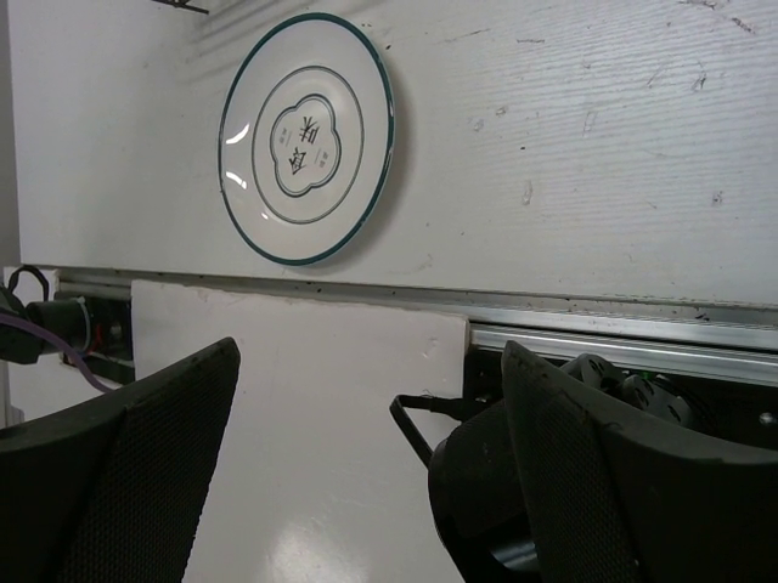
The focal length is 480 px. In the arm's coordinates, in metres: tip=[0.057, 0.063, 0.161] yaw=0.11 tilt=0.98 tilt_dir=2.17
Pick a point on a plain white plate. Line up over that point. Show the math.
Plain white plate: pixel (306, 132)
Where the gripper would land: (534, 313)
Gap right in the picture ≈ -0.175 m
Gap up in the picture ≈ 0.128 m
Picture right, in the arm's axes = (cos(yaw), sin(yaw)) = (cos(0.11), sin(0.11)) = (0.994, 0.110)
Picture up, in the arm's axes = (-sin(yaw), cos(yaw)) = (-0.110, 0.994)
Move = gap right · picture right + gap up · picture up = -0.175 · (0.994, 0.110) + 0.128 · (-0.110, 0.994) = (-0.188, 0.108) m
New position = tip + move = (0.057, 0.063) + (-0.188, 0.108) = (-0.131, 0.171) m
Distance to move = √((-0.188)² + 0.108²) = 0.217 m
Lined up before moving (within 0.02 m)? 0.217 ≥ 0.02, so no
